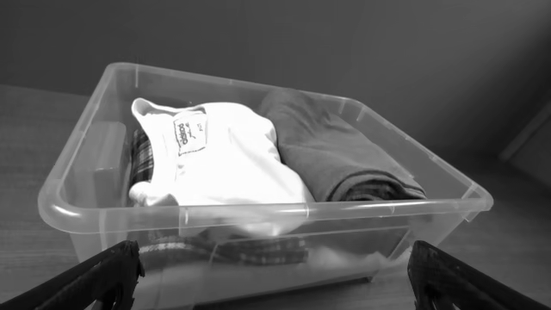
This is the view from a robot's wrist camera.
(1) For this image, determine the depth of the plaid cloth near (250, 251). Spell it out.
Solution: twenty-one centimetres
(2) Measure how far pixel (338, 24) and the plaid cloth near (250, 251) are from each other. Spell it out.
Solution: fifty-one centimetres
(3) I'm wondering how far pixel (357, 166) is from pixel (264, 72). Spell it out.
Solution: thirty-nine centimetres
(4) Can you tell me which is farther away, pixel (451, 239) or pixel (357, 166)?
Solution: pixel (451, 239)
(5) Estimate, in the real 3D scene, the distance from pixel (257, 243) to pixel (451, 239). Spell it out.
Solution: thirty-eight centimetres
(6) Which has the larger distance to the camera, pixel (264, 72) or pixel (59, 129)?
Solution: pixel (264, 72)
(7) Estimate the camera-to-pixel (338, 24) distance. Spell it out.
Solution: fifty-seven centimetres
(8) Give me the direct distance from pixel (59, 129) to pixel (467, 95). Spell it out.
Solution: ninety-two centimetres
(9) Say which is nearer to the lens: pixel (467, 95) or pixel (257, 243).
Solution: pixel (257, 243)
